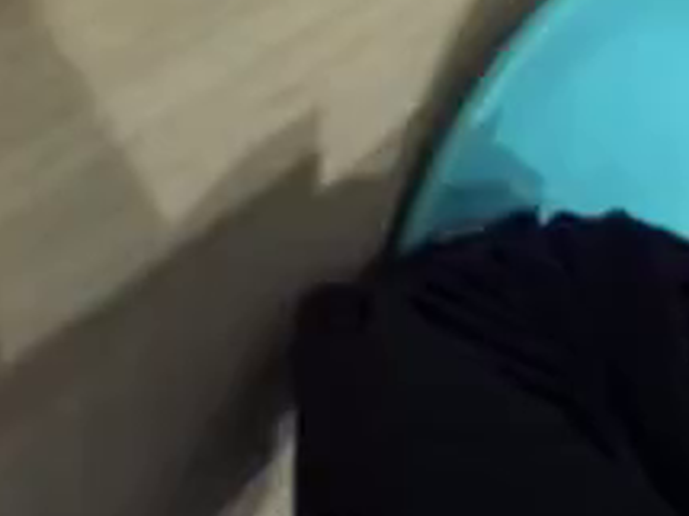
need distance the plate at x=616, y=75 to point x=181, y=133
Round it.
10 centimeters.

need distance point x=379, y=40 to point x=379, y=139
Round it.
2 centimeters.

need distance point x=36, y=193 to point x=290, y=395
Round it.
8 centimeters.

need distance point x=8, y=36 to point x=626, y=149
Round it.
14 centimeters.

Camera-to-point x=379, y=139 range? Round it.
17 centimeters.

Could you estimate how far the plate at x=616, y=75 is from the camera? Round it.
20 centimeters.

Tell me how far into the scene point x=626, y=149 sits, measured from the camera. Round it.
21 centimeters.

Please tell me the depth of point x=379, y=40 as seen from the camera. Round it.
16 centimeters.

